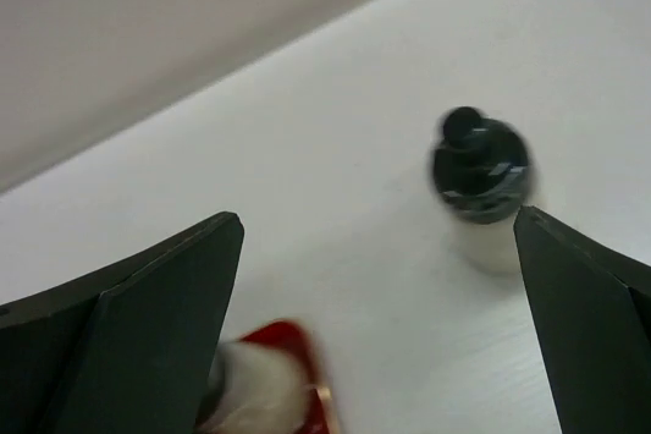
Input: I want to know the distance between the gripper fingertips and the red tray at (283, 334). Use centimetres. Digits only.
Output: 25.6
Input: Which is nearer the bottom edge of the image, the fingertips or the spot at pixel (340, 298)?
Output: the spot at pixel (340, 298)
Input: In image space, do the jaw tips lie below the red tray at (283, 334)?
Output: no
